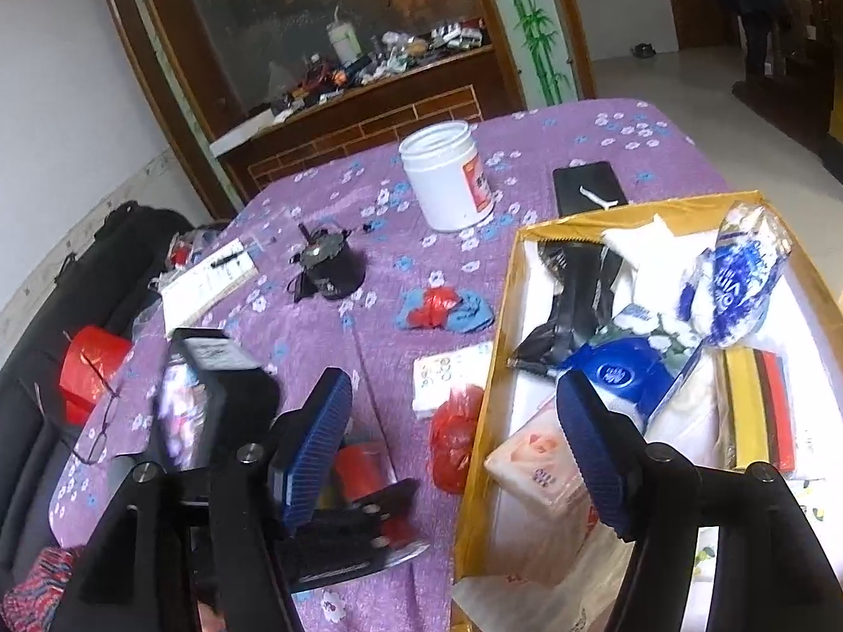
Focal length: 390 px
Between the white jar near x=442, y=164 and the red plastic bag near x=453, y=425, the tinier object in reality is the red plastic bag.
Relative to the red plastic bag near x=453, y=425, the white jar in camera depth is farther.
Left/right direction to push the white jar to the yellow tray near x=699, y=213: right.
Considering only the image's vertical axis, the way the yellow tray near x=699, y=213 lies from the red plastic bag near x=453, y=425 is up.
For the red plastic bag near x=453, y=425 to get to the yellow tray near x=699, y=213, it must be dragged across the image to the right.
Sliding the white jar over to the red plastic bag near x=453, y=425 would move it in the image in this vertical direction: down.
